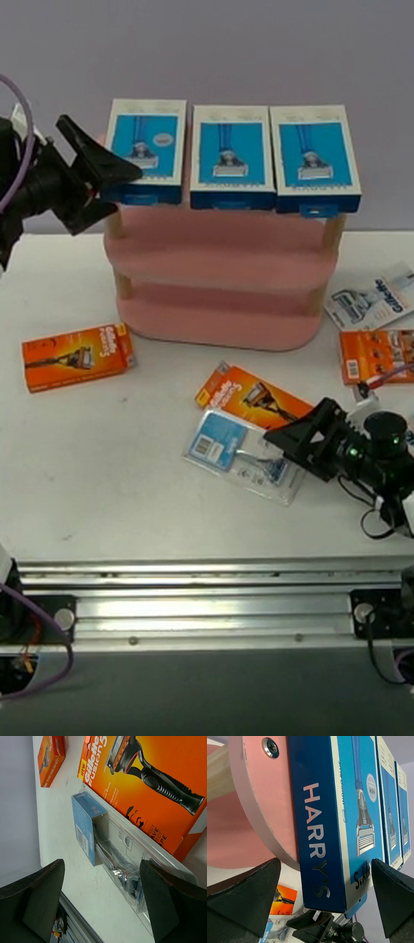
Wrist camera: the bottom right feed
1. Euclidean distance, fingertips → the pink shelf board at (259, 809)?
2.8in in a straight line.
